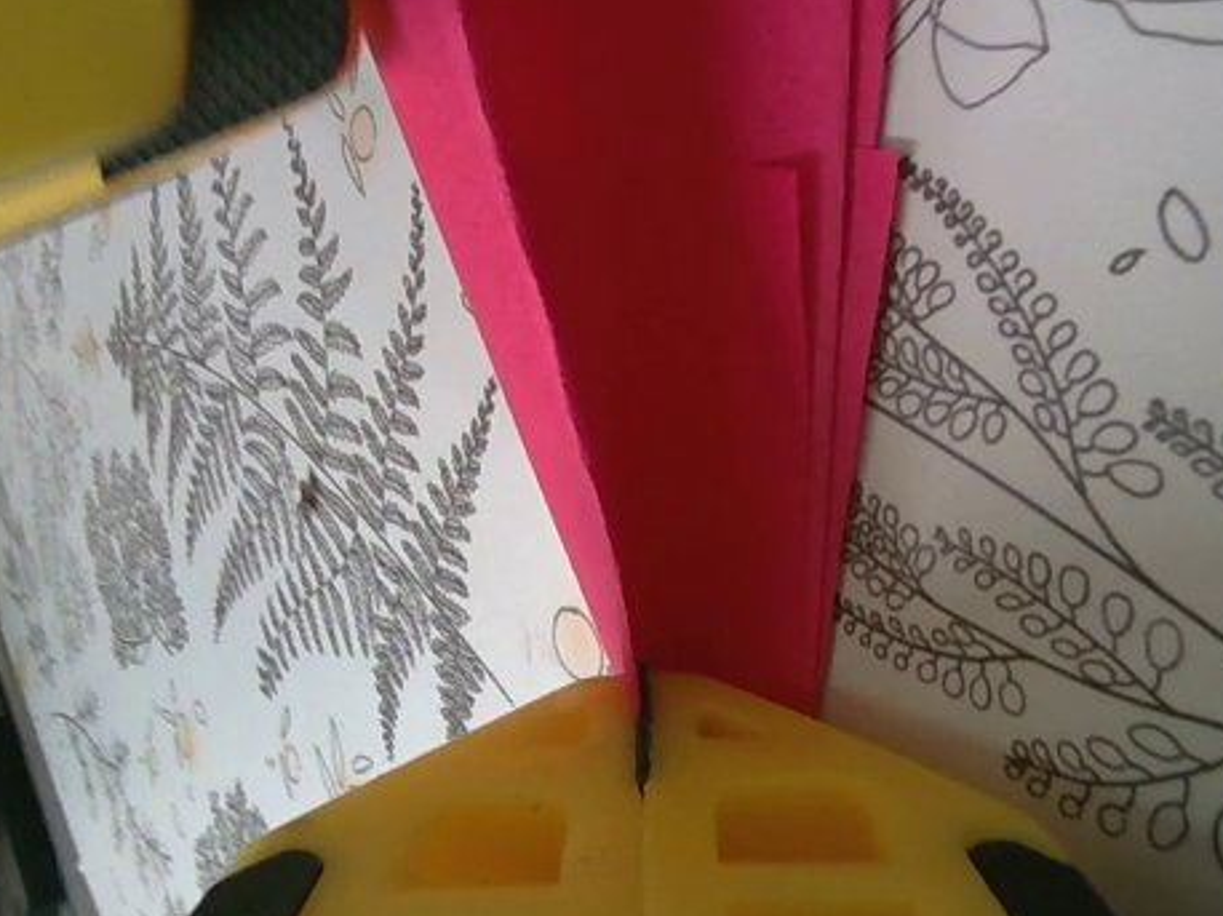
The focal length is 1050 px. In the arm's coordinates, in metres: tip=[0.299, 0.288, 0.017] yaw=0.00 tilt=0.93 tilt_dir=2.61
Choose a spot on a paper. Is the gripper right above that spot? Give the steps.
Paper: pixel (1160, 596)
Spot straight below the gripper: (697, 705)
Offset right in the image ≈ 0.042 m
Offset up in the image ≈ 0.019 m
Image right, in the arm's axes = (cos(yaw), sin(yaw)) = (cos(0.00), sin(0.00)) = (1.000, 0.000)
Image up, in the arm's axes = (-sin(yaw), cos(yaw)) = (0.000, 1.000)
Move = offset right × image right + offset up × image up = 0.042 × (1.000, 0.000) + 0.019 × (0.000, 1.000) = (0.042, 0.019) m
Target = tip + move = (0.299, 0.288) + (0.042, 0.019) = (0.341, 0.307) m
Distance to move = √(0.042² + 0.019²) = 0.046 m
Lined up (within 0.02 m)? 0.046 ≥ 0.02, so no
